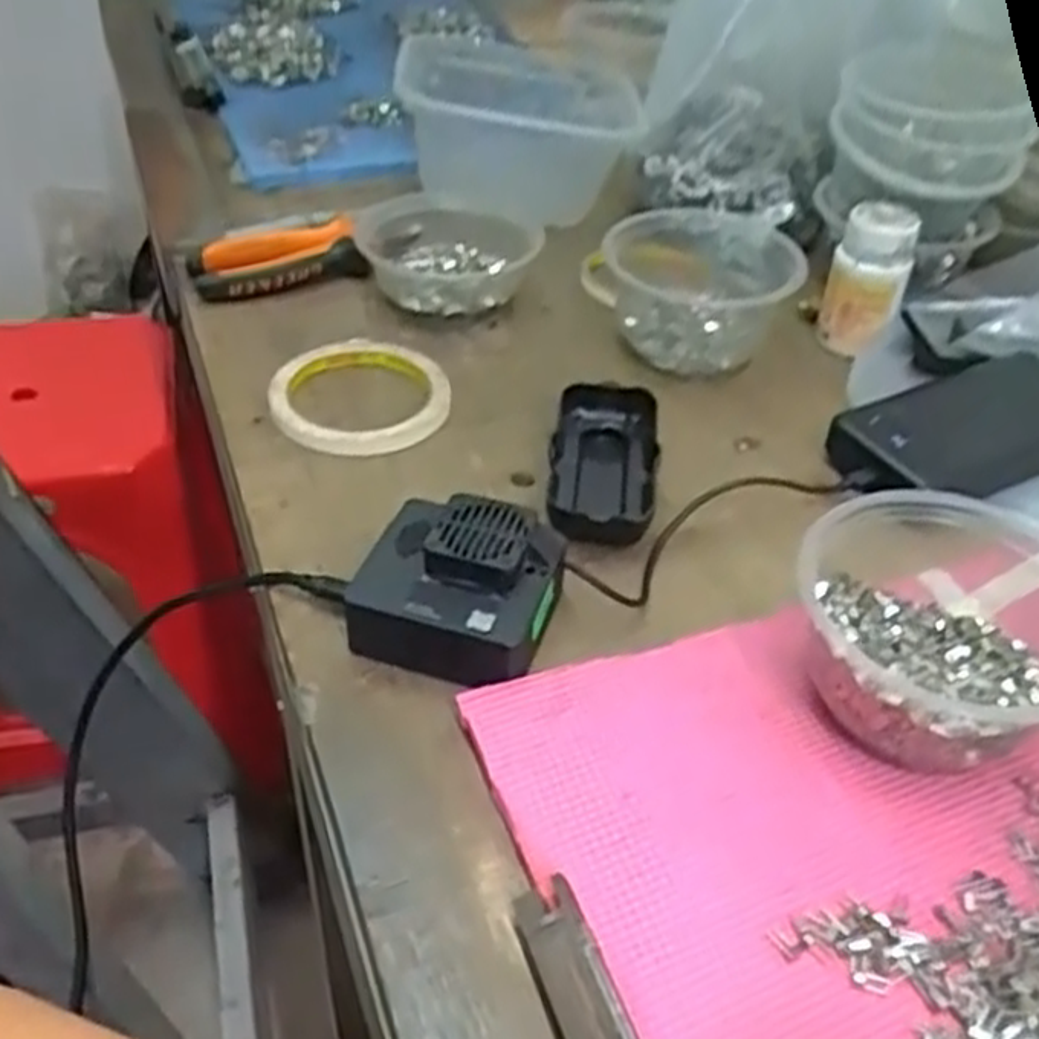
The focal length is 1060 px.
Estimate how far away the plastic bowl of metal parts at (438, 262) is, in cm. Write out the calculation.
Endpoints: (354, 218), (527, 270)
Real size ≈ 11.4 cm
Size in pixels = √((527 − 354)² + (270 − 218)²) = 181 px
Distance = focal length × real size ÷ size in pixels = 1060 × 11.4 ÷ 181 = 66.8 cm
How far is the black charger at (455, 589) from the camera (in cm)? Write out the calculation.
Endpoints: (346, 589), (561, 589)
Real size ≈ 9.2 cm
Size in pixels = 561 − 346 = 215 px
Distance = focal length × real size ÷ size in pixels = 1060 × 9.2 ÷ 215 = 45.4 cm
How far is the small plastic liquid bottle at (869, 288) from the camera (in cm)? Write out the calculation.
Endpoints: (893, 202), (840, 355)
Real size ≈ 9.6 cm
Size in pixels = √((893 − 840)² + (355 − 202)²) = 162 px
Distance = focal length × real size ÷ size in pixels = 1060 × 9.6 ÷ 162 = 62.8 cm
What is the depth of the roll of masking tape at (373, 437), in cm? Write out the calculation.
Endpoints: (267, 397), (452, 397)
Real size ≈ 10.3 cm
Size in pixels = 452 − 267 = 185 px
Distance = focal length × real size ÷ size in pixels = 1060 × 10.3 ÷ 185 = 59.0 cm
